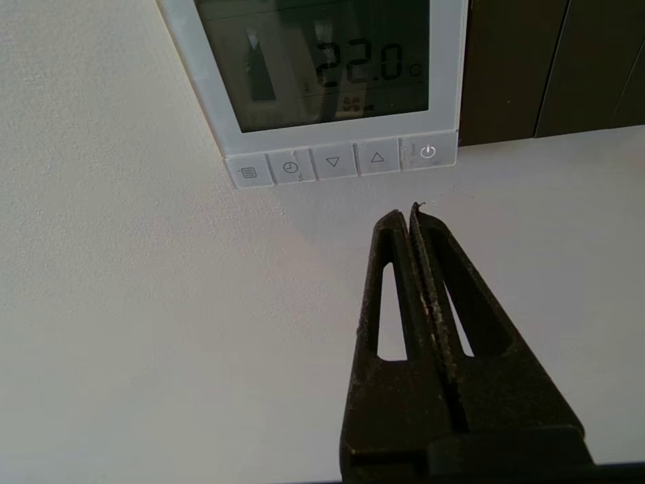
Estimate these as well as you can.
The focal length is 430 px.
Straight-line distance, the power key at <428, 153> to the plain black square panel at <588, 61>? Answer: ~5.9 cm
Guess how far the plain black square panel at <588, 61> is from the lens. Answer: ~13.6 cm
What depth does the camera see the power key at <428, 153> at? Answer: ~15.6 cm
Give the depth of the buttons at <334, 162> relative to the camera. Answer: ~16.0 cm
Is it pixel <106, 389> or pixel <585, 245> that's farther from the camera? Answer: pixel <106, 389>
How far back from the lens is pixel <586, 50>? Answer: ~13.3 cm
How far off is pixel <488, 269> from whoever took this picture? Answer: ~22.9 cm
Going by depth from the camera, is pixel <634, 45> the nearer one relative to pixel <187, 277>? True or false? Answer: true
